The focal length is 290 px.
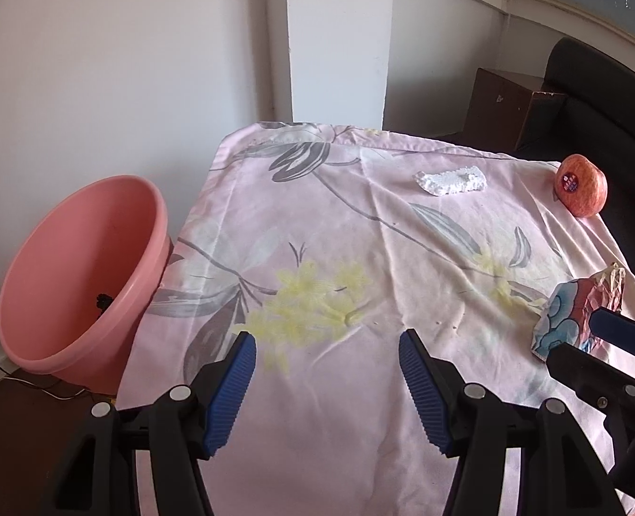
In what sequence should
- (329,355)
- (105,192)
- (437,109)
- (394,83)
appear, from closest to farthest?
(329,355)
(105,192)
(394,83)
(437,109)

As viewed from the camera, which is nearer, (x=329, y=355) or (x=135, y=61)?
(x=329, y=355)

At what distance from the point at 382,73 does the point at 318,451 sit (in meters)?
0.756

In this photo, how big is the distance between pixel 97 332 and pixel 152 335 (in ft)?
0.136

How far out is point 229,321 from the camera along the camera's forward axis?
0.190m

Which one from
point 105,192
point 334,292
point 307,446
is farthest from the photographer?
point 105,192

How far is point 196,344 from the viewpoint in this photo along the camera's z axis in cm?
17.7

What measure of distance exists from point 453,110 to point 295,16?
3.546ft

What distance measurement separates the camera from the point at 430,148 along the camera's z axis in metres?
0.322

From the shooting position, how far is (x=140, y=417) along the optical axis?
0.220ft

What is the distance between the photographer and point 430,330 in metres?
0.183

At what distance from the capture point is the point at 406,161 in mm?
319

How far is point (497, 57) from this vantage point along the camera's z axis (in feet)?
3.433

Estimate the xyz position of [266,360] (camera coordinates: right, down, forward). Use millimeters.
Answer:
(-32, 64, 173)

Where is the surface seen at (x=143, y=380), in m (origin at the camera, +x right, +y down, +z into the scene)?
(-0.113, 0.078, 0.151)

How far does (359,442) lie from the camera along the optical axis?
137 millimetres

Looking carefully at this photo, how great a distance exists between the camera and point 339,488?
0.119 meters

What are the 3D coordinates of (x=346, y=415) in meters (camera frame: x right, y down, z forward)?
(0.016, 0.090, 0.149)

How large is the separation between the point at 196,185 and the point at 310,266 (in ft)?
1.927

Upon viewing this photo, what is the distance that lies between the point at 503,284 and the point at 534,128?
0.759 metres

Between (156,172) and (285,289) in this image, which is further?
(156,172)

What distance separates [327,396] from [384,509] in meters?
0.077

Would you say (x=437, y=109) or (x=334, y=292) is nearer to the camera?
(x=334, y=292)
